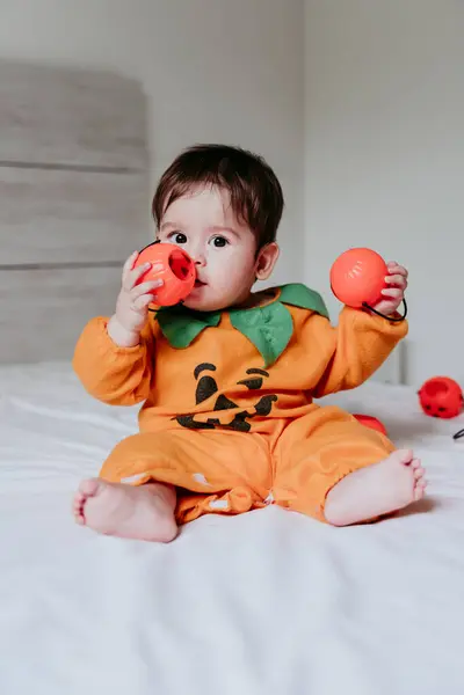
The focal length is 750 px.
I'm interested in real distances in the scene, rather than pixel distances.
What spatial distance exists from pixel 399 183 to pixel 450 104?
29 centimetres

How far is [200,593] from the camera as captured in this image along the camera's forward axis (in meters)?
0.73

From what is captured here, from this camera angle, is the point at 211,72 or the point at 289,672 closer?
the point at 289,672

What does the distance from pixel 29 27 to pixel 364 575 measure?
2002 mm

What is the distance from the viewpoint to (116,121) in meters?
2.34

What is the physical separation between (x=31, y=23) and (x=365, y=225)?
1.20 m

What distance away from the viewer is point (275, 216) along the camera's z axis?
1150 mm

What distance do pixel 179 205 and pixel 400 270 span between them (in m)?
0.33

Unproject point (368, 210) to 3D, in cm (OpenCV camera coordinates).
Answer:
(45, -45, 248)

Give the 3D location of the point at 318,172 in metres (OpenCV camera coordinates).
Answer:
(0.32, -0.64, 2.74)

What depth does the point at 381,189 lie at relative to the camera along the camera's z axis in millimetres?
2420

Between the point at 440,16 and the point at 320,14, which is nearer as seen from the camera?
the point at 440,16

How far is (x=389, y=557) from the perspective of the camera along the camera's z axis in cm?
82

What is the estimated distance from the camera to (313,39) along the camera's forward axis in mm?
2715

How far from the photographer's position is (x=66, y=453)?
124cm

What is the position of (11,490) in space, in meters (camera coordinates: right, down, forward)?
(-0.31, 0.20, 1.06)

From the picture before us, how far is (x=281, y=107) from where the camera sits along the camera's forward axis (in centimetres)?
275

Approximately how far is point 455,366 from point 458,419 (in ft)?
2.47

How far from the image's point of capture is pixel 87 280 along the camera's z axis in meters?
2.35

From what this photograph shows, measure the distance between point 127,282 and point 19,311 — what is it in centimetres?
138

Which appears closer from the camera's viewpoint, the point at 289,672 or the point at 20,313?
the point at 289,672

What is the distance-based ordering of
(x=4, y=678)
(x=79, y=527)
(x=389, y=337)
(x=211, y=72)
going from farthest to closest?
(x=211, y=72) > (x=389, y=337) > (x=79, y=527) > (x=4, y=678)

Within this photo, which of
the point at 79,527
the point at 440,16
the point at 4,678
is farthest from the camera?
the point at 440,16
